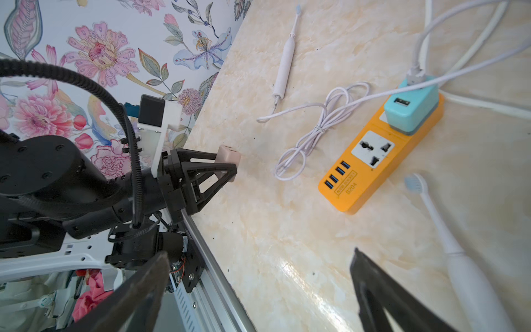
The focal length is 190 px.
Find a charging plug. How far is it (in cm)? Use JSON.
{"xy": [410, 106], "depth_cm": 16.9}
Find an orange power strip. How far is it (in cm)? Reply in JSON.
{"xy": [380, 147], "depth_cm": 21.5}
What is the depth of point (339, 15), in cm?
35.7
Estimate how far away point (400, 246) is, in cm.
20.1
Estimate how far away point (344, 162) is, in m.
0.239
